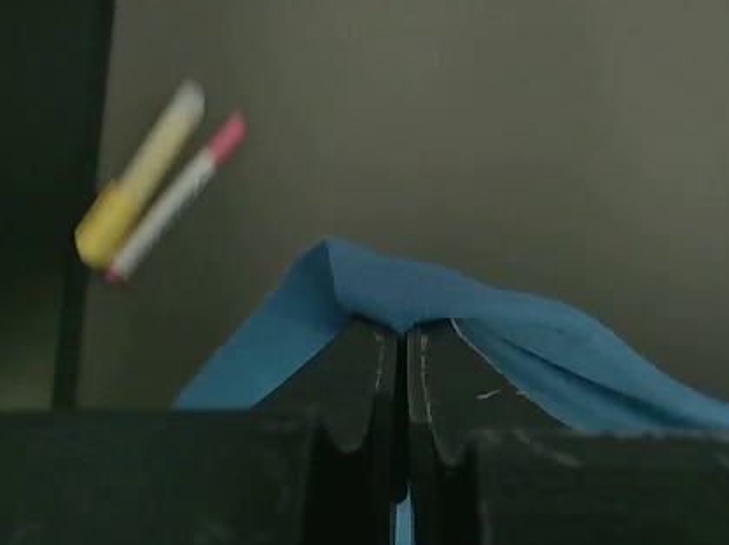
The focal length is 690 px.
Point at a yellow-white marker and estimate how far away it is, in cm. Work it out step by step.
Location: (100, 233)
Edge pixels: (83, 260), (197, 84)
Apparent size = sqrt((197 - 83)^2 + (260 - 84)^2) = 210 px
True size: about 13.2 cm
Depth = focal length * true size / apparent size = 690 * 13.2 / 210 = 43.4 cm
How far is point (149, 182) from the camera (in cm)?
41.5
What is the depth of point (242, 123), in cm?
45.2
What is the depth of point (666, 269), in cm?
51.7
